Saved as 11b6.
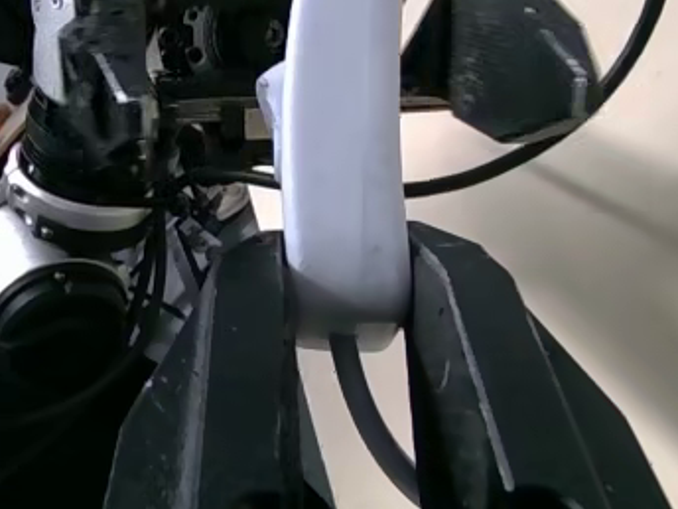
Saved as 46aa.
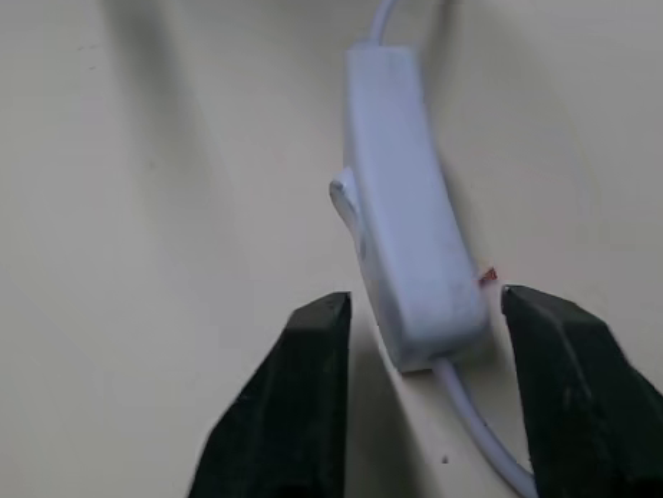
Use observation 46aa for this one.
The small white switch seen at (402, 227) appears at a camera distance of 9.7 cm.
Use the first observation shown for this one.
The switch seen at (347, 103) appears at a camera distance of 9.1 cm.
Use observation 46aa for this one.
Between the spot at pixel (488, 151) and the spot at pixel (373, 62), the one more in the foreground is the spot at pixel (373, 62).
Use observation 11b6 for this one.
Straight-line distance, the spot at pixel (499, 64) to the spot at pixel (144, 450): 10.2 cm.
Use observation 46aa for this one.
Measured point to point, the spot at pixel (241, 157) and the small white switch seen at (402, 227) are 5.9 cm apart.
